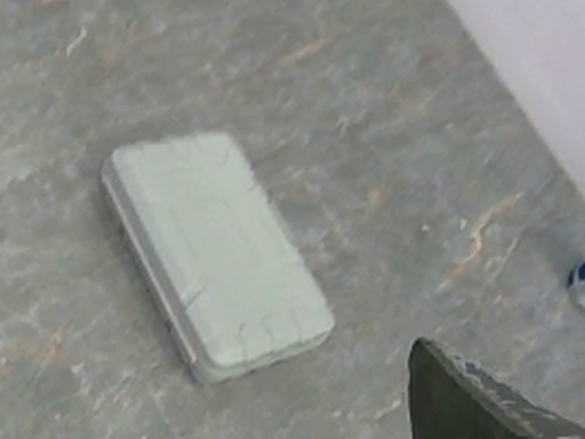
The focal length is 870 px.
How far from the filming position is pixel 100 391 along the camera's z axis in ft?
1.99

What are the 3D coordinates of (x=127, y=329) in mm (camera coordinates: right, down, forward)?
(-124, 82, 641)

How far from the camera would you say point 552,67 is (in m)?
1.03

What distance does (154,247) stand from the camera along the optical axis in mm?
640

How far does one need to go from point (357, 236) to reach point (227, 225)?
16.6cm

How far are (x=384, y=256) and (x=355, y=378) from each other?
0.13 metres

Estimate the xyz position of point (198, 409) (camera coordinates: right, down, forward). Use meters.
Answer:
(-0.070, 0.140, 0.632)

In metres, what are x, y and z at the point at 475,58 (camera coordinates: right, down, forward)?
(0.207, -0.184, 1.035)

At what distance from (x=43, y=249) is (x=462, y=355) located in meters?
0.37

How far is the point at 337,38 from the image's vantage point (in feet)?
3.11

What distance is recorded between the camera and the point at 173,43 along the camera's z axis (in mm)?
833

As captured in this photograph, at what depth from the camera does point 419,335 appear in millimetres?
770

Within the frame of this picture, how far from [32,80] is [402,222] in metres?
0.36

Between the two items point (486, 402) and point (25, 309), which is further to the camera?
point (25, 309)

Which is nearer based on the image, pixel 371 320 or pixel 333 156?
pixel 371 320

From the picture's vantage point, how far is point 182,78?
31.97 inches

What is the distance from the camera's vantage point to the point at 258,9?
917 mm

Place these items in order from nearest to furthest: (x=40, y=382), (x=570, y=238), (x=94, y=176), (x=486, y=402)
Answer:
(x=486, y=402) < (x=40, y=382) < (x=94, y=176) < (x=570, y=238)

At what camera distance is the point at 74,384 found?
59.8cm

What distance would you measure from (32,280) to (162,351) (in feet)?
0.36

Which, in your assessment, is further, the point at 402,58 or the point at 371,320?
the point at 402,58

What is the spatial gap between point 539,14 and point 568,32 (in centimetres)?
4.3

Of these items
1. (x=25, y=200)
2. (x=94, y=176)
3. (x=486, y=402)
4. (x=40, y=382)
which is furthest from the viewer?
(x=94, y=176)
